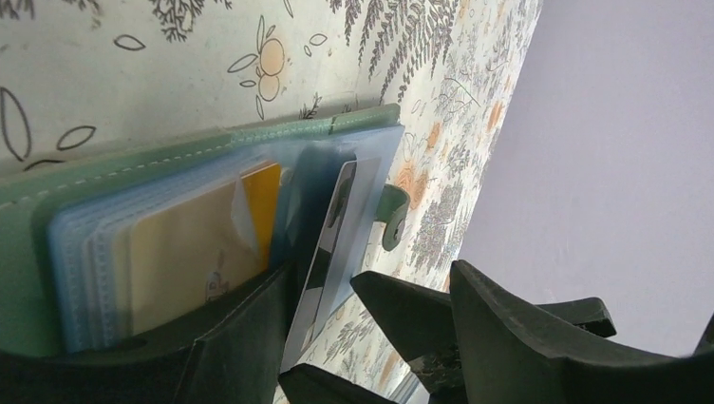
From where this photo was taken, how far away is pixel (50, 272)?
69 mm.
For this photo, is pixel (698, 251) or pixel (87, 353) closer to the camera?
Pixel (87, 353).
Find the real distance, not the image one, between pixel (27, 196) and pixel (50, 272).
13 mm.
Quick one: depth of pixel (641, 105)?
553 mm.
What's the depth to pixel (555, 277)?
595 mm.
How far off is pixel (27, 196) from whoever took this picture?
65 mm.
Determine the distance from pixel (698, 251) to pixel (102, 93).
683 mm.
